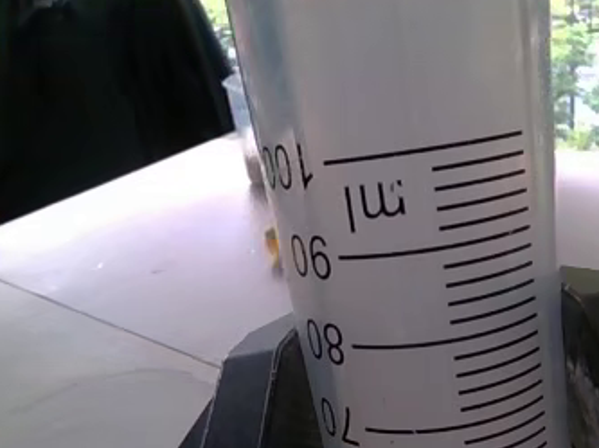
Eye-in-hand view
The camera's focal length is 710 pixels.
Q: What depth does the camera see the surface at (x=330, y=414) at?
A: approx. 8.4 cm
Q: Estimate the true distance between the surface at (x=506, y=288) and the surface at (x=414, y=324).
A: approx. 1.1 cm
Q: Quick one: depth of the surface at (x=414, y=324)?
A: approx. 7.6 cm
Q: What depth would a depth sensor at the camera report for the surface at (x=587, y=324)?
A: approx. 7.4 cm
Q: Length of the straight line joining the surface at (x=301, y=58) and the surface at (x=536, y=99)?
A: approx. 2.5 cm
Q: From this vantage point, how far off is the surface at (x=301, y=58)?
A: approx. 7.5 cm
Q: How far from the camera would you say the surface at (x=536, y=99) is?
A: approx. 7.5 cm
